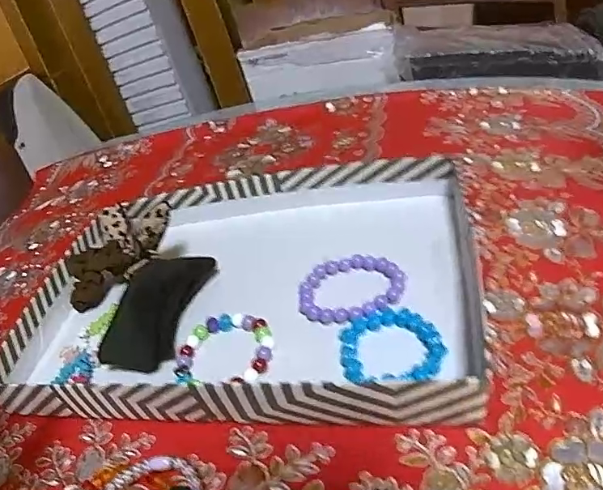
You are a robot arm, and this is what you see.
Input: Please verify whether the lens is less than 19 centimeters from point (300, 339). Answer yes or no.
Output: No.
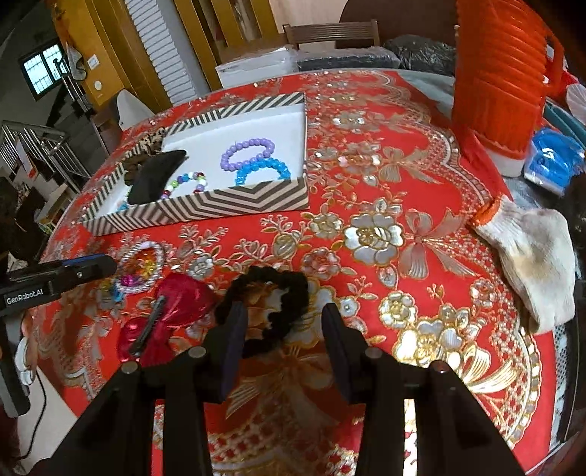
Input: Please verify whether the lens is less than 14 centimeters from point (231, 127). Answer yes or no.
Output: No.
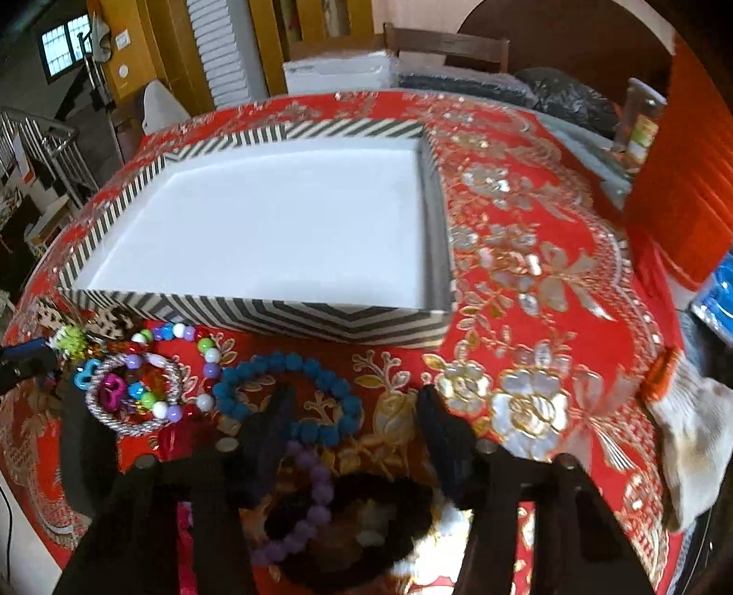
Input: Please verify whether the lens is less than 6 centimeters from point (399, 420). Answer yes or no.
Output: No.
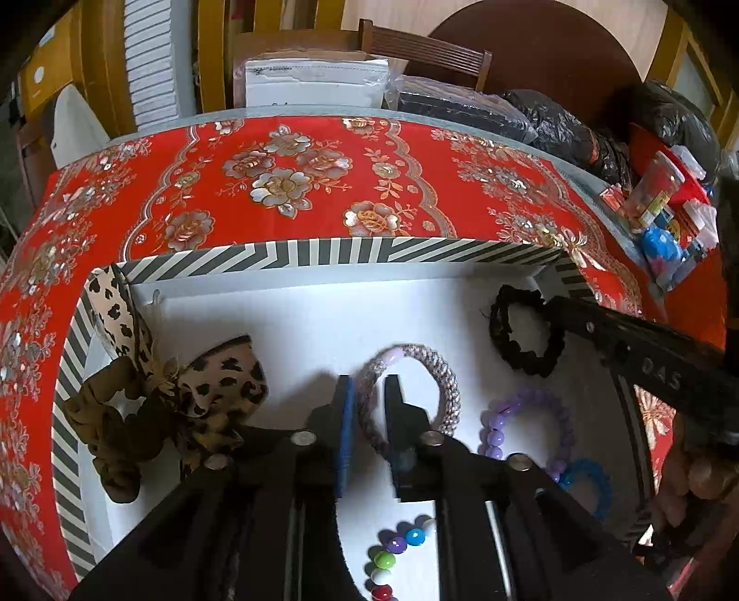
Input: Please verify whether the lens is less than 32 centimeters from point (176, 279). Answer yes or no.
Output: Yes.
